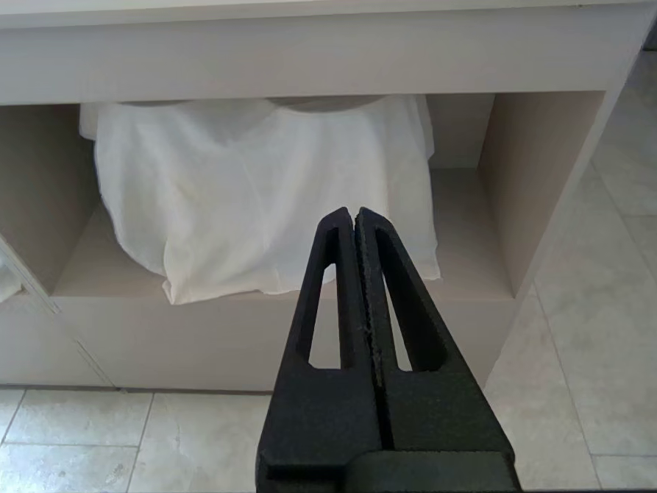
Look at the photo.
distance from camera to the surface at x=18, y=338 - 95.6 centimetres.
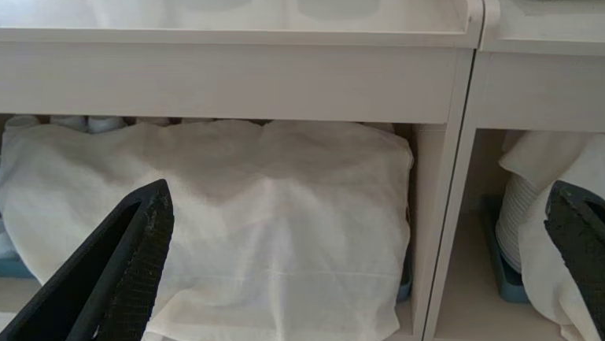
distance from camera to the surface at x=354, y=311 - 82.1 centimetres.
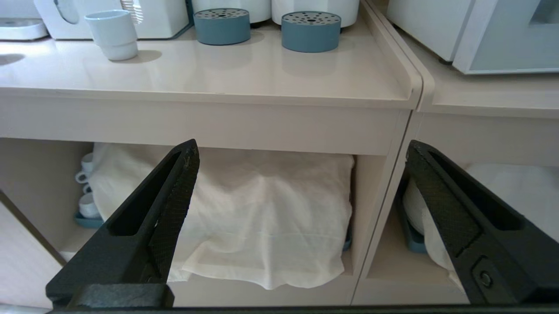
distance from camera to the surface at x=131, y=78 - 46.7 centimetres.
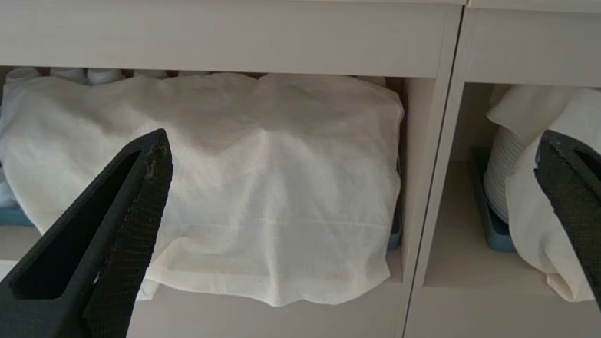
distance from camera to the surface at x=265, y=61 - 58.5 centimetres.
